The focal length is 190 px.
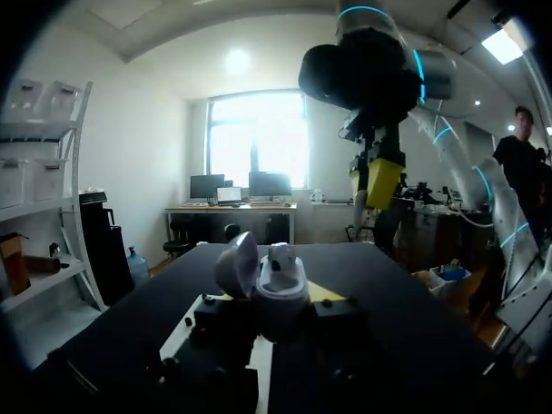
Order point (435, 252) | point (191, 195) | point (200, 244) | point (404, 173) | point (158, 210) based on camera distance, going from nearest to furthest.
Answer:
point (200, 244), point (435, 252), point (404, 173), point (158, 210), point (191, 195)

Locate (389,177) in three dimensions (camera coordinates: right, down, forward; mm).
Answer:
(84, -22, 124)

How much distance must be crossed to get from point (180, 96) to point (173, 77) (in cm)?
54.5

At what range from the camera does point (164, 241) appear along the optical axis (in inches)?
89.99

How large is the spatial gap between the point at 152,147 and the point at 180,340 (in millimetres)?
2516

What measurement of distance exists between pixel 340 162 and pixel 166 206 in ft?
8.723

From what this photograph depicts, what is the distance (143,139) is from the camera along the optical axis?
183.1 centimetres

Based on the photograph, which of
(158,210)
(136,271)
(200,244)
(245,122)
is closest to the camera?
(200,244)

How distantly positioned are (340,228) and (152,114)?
116.47 inches

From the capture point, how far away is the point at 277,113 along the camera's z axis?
2.841 m

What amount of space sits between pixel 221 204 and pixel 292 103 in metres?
1.954

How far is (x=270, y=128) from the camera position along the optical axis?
9.467ft

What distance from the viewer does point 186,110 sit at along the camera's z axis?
2703 millimetres

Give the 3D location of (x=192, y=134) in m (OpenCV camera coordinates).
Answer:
(-1.450, -1.260, 2.944)

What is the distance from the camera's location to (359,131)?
0.606 ft

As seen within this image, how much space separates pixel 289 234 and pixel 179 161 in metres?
2.010

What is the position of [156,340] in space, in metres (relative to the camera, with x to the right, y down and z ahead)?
(-0.189, 0.206, 0.200)

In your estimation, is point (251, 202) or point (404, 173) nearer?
point (404, 173)

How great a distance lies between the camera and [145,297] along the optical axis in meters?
0.312

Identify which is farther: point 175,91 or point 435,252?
point 175,91

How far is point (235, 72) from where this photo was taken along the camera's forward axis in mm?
2123

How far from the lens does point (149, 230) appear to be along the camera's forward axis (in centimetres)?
199.6

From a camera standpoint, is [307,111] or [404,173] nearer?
[404,173]
